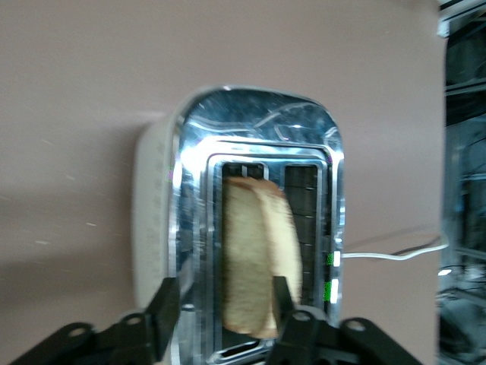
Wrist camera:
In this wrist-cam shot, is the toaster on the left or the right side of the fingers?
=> Right
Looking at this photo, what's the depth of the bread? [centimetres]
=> 19.9 centimeters
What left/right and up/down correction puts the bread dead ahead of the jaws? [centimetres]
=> Right 2.2 centimeters and up 1.6 centimeters
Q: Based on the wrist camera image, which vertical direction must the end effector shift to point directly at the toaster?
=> Up
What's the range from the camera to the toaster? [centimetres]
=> 21.3 centimeters
